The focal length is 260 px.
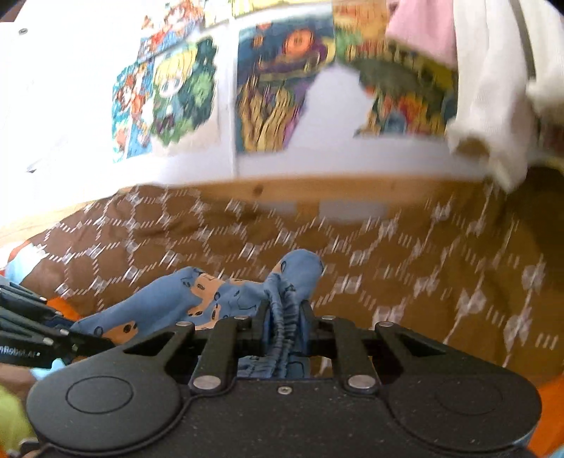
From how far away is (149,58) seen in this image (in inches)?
24.95

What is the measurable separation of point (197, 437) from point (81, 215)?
584 millimetres

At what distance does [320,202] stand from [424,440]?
0.513m

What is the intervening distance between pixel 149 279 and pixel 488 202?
0.541 metres

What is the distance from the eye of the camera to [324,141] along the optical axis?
55.3 cm

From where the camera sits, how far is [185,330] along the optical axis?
0.274ft

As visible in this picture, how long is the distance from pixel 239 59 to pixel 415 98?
442mm

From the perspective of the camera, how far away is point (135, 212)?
0.487m

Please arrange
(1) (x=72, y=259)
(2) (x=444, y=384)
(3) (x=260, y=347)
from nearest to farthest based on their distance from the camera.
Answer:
(2) (x=444, y=384) < (3) (x=260, y=347) < (1) (x=72, y=259)

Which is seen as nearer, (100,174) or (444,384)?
(444,384)

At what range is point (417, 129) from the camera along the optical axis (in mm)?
479

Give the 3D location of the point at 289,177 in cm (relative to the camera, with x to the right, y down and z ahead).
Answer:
(0.8, -13.8, 54.1)

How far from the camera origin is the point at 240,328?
3.66 inches

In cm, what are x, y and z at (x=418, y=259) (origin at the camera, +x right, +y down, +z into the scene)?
(18.9, 2.3, 33.9)

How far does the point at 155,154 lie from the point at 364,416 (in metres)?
0.846

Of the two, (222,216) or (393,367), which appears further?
(222,216)

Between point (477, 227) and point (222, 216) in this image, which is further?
point (222, 216)

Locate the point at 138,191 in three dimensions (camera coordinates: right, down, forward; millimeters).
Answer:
(-334, -118, 518)

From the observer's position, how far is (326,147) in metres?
0.555

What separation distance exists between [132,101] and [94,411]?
97.4 cm

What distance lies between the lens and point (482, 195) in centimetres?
31.5

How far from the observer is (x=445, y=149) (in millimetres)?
469

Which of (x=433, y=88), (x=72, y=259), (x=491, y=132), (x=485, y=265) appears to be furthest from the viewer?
(x=433, y=88)
